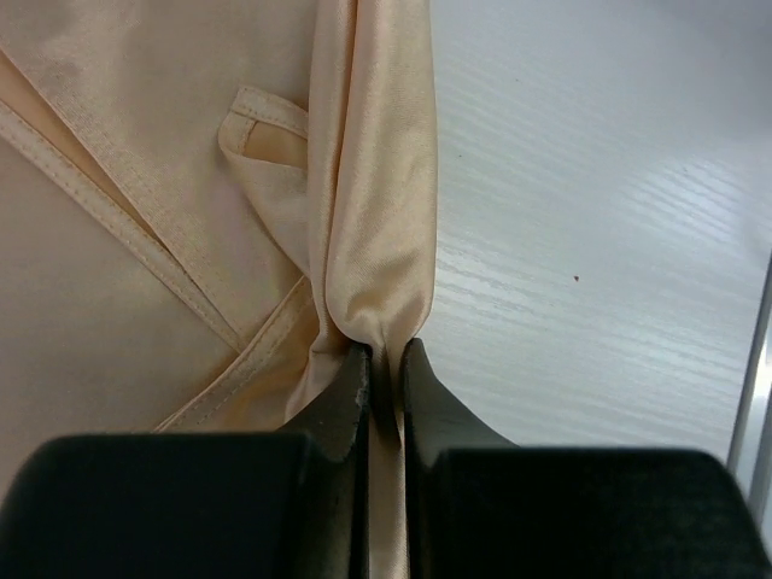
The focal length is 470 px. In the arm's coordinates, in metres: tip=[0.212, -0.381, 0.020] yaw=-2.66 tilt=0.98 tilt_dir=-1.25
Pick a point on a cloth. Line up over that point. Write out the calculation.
Cloth: at (218, 165)
Going straight down, the gripper lands at: (387, 350)
Error right in the picture ≈ -0.052 m
Error up in the picture ≈ 0.058 m
Picture right, in the arm's axes = (cos(yaw), sin(yaw)) = (cos(-2.66), sin(-2.66)) = (-0.886, -0.463)
Picture up, in the arm's axes = (-sin(yaw), cos(yaw)) = (0.463, -0.886)
Move = error right × picture right + error up × picture up = -0.052 × (-0.886, -0.463) + 0.058 × (0.463, -0.886) = (0.073, -0.027) m
Goal = tip + move = (0.212, -0.381) + (0.073, -0.027) = (0.285, -0.408) m
Distance to move = √(0.073² + (-0.027)²) = 0.078 m
Lined up already (within 0.02 m)? 0.078 ≥ 0.02, so no
